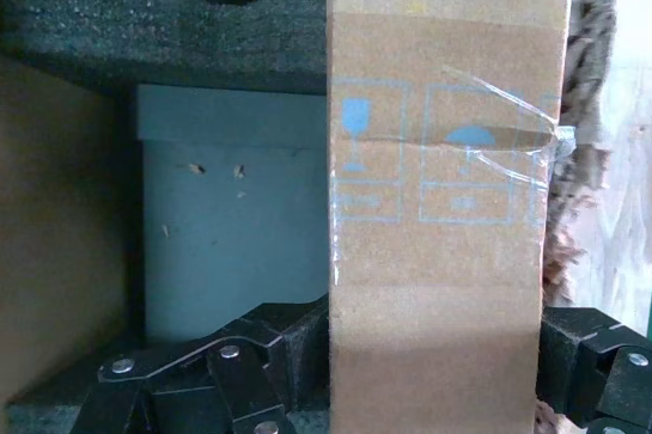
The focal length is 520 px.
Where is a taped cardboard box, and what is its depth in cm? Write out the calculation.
Pixel: (440, 209)
Edges: (331, 241), (541, 250)
Apparent span = sqrt((541 - 331)^2 + (250 - 241)^2) = 210 px
True span ≈ 5.0 cm
Depth = focal length * true span / apparent span = 520 * 5.0 / 210 = 12.4 cm
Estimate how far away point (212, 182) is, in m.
0.413
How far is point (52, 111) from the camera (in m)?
0.358
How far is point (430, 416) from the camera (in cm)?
13.1
